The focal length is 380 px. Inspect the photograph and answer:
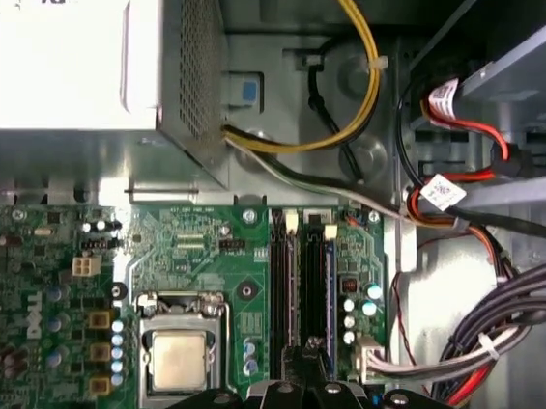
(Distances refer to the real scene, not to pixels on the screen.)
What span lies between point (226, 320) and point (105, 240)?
0.273ft

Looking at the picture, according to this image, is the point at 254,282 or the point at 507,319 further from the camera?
the point at 254,282

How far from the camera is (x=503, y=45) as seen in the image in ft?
0.469

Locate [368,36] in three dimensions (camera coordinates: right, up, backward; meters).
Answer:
(0.040, 0.071, -0.160)

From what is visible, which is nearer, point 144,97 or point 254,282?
point 144,97

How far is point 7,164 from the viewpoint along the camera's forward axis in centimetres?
13.3

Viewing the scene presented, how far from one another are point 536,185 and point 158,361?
7.77 inches

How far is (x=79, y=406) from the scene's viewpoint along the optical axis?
21.5 cm

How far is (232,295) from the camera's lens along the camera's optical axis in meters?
0.221

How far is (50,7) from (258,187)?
16.0 centimetres

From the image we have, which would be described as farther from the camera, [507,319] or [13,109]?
[507,319]

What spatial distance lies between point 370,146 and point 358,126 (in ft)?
0.206

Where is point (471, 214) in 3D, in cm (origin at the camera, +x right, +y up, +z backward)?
(8.4, -0.4, -16.1)

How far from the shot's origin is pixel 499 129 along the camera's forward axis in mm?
231

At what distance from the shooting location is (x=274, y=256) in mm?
220

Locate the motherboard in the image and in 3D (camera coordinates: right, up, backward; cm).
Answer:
(207, 256), at (-3.8, -3.0, -22.2)

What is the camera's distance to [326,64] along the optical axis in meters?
0.242

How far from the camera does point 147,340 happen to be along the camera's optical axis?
214mm
